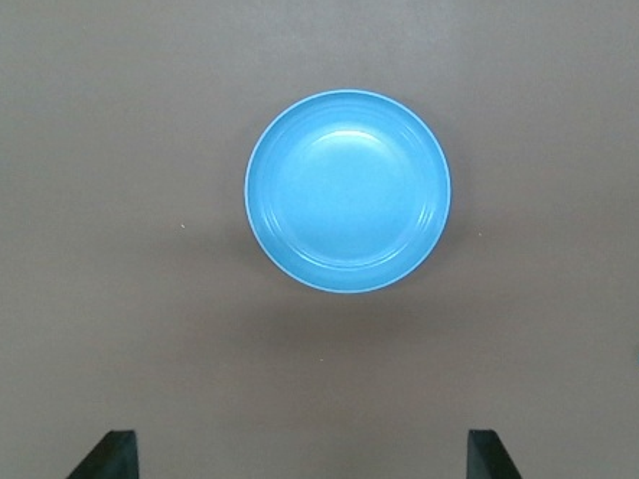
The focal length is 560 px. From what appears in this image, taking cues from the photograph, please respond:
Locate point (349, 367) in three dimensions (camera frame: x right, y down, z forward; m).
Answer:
(0.033, 0.137, 0.601)

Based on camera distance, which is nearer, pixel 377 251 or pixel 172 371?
pixel 377 251

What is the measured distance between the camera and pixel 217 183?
1.851 feet

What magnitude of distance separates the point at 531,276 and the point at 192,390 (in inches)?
15.01

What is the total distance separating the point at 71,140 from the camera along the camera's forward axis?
561 millimetres

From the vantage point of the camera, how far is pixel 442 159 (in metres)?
0.526

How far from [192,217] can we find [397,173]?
211 mm

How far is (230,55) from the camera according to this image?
1.761ft

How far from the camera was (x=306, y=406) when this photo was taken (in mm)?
613

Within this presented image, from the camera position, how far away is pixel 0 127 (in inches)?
22.07

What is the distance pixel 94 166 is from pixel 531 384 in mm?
511

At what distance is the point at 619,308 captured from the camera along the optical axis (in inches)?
22.68

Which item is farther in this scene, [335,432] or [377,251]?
[335,432]

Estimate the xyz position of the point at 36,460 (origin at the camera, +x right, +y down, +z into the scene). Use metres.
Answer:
(-0.318, 0.249, 0.640)

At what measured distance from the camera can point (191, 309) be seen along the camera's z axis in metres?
0.594

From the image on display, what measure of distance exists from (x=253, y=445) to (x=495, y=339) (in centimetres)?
29.0

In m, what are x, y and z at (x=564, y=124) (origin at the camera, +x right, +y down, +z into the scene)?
(0.241, -0.113, 0.538)

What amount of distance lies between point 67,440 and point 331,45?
1.685ft

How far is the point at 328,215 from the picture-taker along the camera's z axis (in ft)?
1.836

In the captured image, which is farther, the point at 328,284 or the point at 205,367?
the point at 205,367

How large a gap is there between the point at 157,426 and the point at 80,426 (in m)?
0.087
